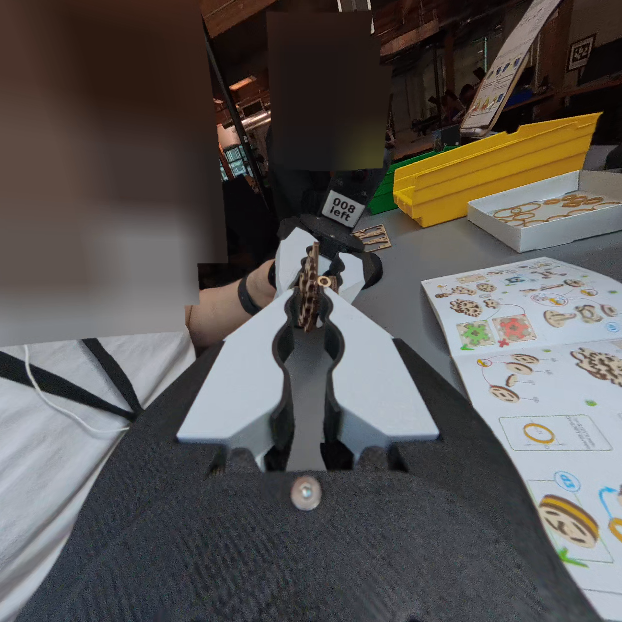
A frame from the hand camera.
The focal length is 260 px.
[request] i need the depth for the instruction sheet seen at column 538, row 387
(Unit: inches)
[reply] around 7.2 in
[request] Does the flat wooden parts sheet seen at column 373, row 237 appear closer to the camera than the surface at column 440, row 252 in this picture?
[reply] no
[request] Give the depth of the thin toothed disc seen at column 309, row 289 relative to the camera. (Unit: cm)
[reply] around 14.2 cm
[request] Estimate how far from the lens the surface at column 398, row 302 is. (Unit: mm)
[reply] around 337 mm
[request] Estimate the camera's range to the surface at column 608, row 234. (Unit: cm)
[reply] around 31.4 cm
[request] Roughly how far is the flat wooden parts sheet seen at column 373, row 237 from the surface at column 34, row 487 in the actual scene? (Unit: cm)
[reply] around 60.1 cm
